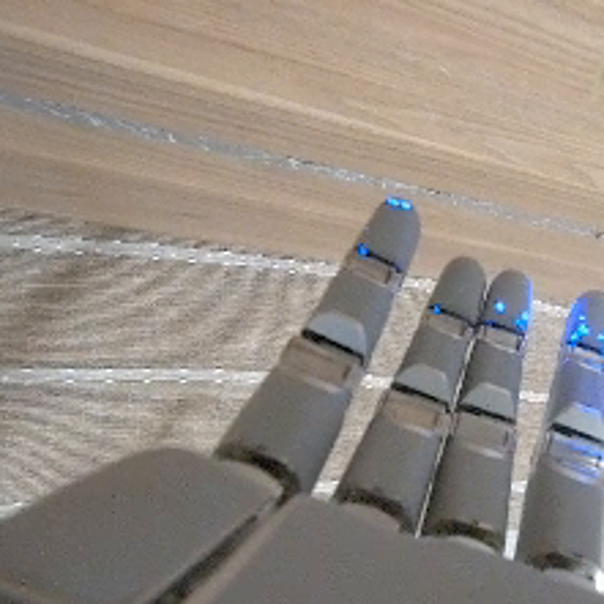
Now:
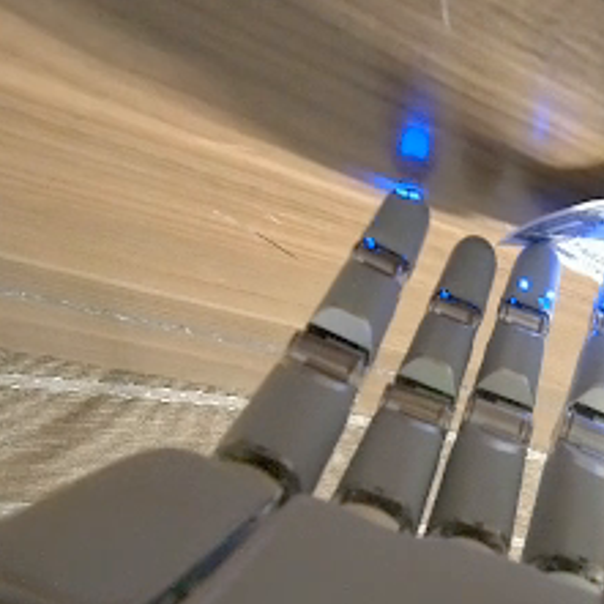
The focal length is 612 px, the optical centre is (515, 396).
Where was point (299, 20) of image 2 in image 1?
out of view
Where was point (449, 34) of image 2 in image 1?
out of view
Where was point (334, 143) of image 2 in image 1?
out of view
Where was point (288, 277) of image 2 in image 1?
[281, 4]
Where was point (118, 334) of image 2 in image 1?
[95, 158]
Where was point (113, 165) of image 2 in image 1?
out of view
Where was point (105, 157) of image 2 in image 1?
out of view
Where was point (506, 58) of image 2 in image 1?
out of view
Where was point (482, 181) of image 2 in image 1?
out of view
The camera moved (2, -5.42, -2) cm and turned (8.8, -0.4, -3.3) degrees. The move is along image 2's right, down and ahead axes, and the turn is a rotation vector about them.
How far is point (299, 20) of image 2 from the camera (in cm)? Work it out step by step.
Same point in image 1: out of view, so can't triangulate
Estimated depth ≈ 11.5 cm
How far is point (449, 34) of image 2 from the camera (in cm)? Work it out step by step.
Same point in image 1: out of view, so can't triangulate
Estimated depth ≈ 11.4 cm
